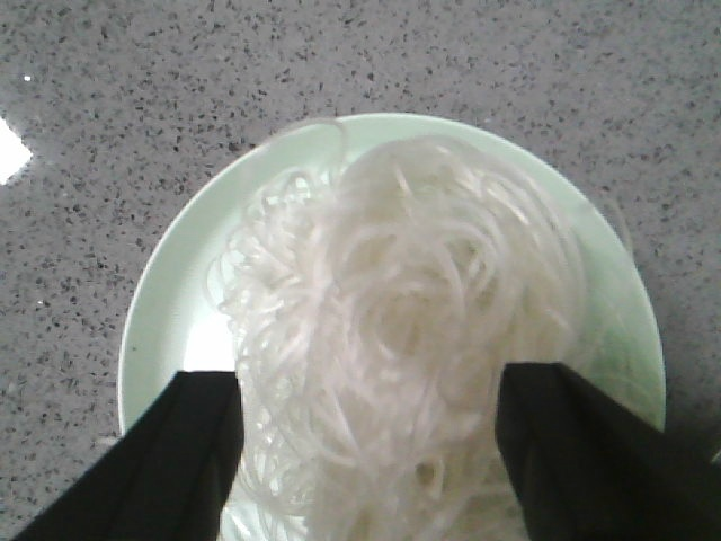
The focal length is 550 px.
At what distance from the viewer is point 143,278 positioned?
0.203 metres

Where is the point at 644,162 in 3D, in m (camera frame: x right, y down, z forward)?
(0.112, -0.037, 0.218)

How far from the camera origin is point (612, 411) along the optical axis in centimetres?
8.8

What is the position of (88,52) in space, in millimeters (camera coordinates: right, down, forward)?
(-118, -90, 247)

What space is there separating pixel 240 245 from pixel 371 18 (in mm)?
115

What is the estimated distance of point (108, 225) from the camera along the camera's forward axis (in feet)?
0.748

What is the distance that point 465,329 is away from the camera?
188 mm

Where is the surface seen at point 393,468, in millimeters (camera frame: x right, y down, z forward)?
(11, 64, 169)

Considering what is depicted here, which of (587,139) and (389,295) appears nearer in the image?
(389,295)

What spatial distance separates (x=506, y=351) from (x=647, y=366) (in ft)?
0.146

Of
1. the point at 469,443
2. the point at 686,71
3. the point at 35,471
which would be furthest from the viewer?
the point at 686,71

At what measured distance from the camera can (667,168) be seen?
21.8 cm

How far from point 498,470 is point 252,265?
11.0 cm

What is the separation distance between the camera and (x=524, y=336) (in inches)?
7.61

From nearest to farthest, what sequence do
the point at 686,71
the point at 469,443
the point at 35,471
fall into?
1. the point at 469,443
2. the point at 35,471
3. the point at 686,71

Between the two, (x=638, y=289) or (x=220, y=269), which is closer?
(x=638, y=289)

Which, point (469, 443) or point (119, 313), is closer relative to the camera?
point (469, 443)

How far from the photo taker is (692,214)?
0.213 meters

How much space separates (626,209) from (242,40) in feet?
0.571

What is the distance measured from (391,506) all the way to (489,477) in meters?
0.031

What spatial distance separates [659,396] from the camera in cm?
17.9

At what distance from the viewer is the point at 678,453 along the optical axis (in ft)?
0.253

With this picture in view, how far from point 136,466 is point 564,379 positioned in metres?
0.073
